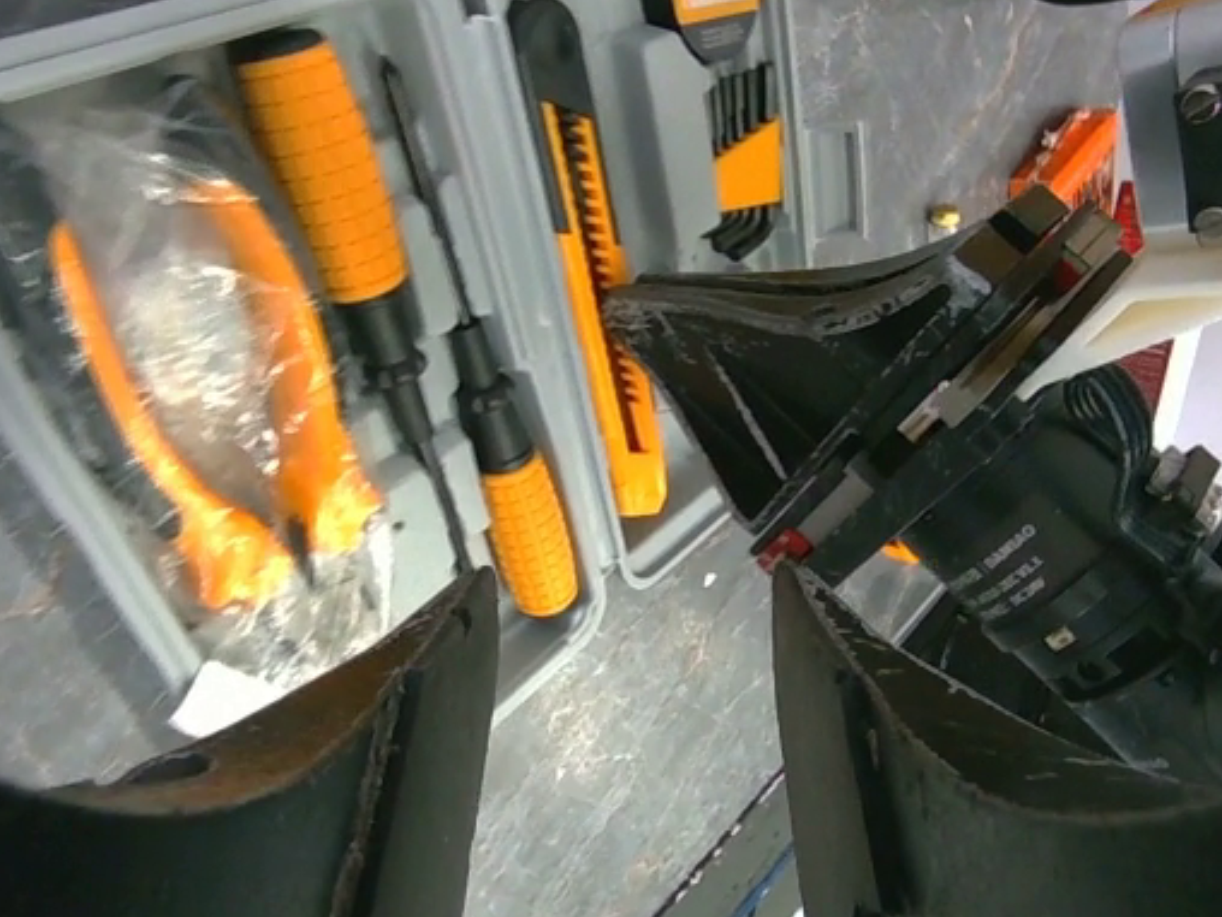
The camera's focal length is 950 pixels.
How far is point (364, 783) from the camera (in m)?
0.08
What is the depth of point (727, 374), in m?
0.25
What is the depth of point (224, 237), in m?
0.18
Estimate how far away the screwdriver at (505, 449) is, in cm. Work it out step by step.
Real span ≈ 13.3 cm
Edges: (429, 166), (551, 615)
Span in the image = √((551 - 429)² + (615 - 166)²) = 465 px
Depth = focal length · real span / span in the image = 950 · 13.3 / 465 = 27.2 cm
